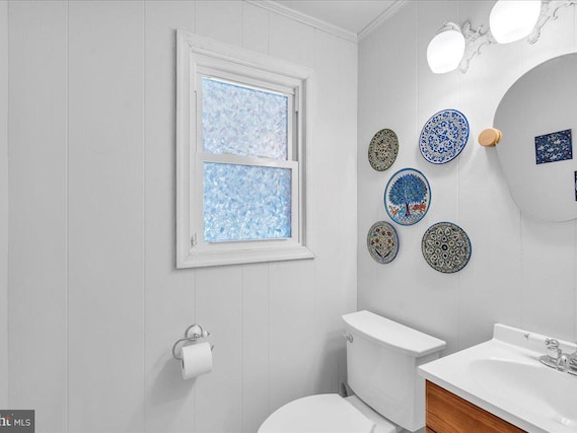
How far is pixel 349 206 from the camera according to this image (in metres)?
1.81

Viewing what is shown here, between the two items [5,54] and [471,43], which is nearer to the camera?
[5,54]

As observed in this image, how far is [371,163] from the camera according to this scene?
1722 millimetres

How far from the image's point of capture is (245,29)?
1.48 meters

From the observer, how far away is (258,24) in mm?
1515

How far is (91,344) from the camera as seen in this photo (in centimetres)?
120

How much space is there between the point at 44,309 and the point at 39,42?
99cm

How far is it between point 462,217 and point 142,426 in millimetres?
1629

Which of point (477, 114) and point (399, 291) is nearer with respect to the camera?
point (477, 114)

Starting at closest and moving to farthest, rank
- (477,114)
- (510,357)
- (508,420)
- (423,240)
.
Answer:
(508,420) < (510,357) < (477,114) < (423,240)

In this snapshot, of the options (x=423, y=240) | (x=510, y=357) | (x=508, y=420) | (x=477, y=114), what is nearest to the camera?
(x=508, y=420)

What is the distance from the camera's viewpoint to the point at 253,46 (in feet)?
4.93

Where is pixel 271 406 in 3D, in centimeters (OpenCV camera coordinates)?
(-9, 99, 157)

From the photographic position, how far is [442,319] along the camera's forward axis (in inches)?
53.3

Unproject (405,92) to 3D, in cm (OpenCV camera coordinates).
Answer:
(59, -63, 153)

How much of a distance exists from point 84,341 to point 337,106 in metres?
1.67

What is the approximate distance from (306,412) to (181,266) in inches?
33.7

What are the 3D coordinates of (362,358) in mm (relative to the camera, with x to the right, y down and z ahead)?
(356, 682, 1447)

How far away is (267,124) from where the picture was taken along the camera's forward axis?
161 centimetres

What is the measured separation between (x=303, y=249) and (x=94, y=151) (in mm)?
1062

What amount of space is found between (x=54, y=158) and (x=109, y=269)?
47 cm

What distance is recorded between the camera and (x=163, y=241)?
4.32 feet

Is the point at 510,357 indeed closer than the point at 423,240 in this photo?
Yes
